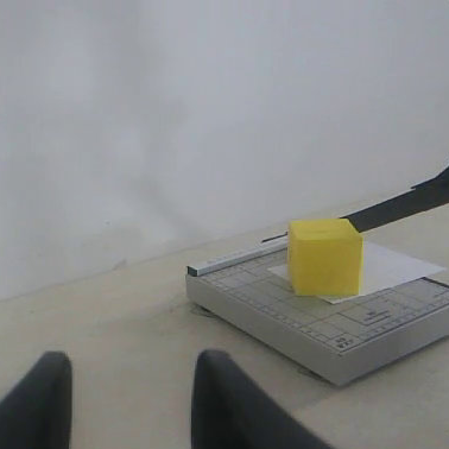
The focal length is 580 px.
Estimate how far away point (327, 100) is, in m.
0.860
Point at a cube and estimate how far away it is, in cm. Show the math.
Position in the image: (323, 246)
Endpoints: (325, 220), (325, 295)
Size in pixels = 295 - 220 = 75 px
Actual size ≈ 7.8 cm
Distance from the camera = focal length × actual size / size in pixels = 580 × 7.8 / 75 = 60.3 cm
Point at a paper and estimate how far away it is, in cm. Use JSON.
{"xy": [386, 267], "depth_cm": 63.4}
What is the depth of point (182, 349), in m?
0.576
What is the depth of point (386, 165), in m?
0.971
